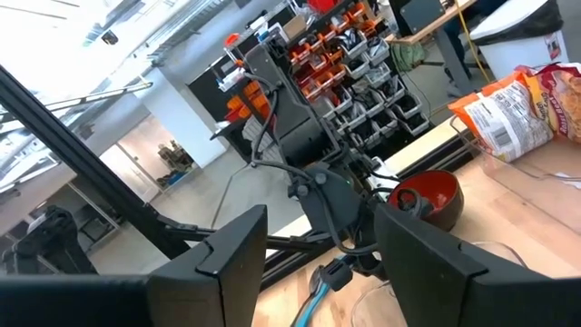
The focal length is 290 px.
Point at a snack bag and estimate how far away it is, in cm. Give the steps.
Position in the image: (495, 112)
Opposite edges: (485, 86), (519, 156)
Size in the image = √((519 - 485)² + (156 - 86)²) = 78 px
Physical size ≈ 12.2 cm
Depth = focal length · physical size / size in the image = 290 · 12.2 / 78 = 45.4 cm
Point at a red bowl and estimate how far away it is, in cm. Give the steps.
Position in the image: (434, 183)
Opposite edges: (404, 180), (462, 209)
Size in the image = √((462 - 404)² + (209 - 180)²) = 65 px
Physical size ≈ 10.6 cm
Depth = focal length · physical size / size in the image = 290 · 10.6 / 65 = 47.3 cm
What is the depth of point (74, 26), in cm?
337.2
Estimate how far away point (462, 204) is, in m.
0.423
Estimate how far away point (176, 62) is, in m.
4.747
